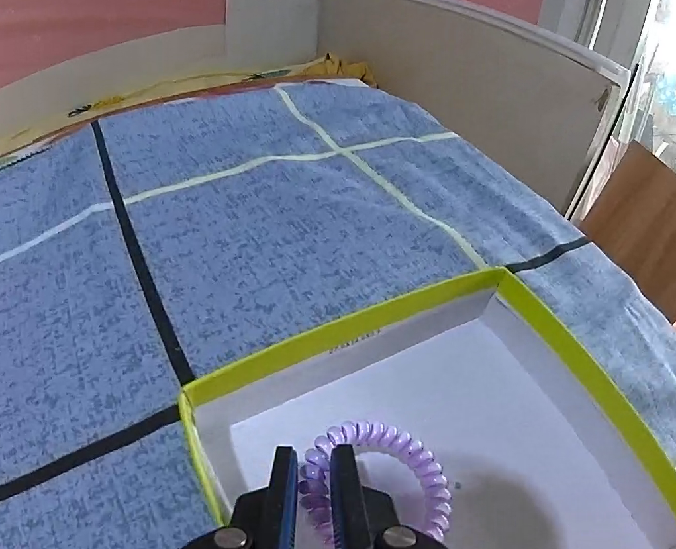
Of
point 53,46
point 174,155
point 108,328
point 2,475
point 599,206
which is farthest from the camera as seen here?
point 53,46

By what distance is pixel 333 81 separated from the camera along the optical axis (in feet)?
1.43

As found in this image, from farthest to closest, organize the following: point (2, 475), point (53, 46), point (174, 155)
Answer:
point (53, 46)
point (174, 155)
point (2, 475)

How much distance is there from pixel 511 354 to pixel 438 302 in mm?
49

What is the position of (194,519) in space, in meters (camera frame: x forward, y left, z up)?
(0.111, 0.047, -0.080)

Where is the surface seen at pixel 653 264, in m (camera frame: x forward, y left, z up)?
(0.625, -0.619, 0.055)

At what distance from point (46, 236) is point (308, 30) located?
1.27 metres

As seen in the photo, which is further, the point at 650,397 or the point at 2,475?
the point at 650,397

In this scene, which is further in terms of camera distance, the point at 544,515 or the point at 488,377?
the point at 488,377

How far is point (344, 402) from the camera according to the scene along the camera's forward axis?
148 millimetres

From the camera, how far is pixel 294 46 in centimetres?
120.2

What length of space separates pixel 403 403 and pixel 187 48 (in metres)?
1.25

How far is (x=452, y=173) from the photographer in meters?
0.30

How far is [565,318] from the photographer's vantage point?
0.20 m

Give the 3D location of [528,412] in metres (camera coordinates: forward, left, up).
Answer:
(0.156, -0.084, -0.056)

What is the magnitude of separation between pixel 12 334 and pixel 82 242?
0.07m

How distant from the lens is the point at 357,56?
107.8cm

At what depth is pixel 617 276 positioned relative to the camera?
9.69 inches

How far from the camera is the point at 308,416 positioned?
142 millimetres

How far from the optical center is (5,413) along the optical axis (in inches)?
4.85

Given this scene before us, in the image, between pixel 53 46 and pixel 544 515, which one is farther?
pixel 53 46

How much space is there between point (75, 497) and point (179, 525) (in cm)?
4.2

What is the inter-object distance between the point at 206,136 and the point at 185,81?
1.02 metres
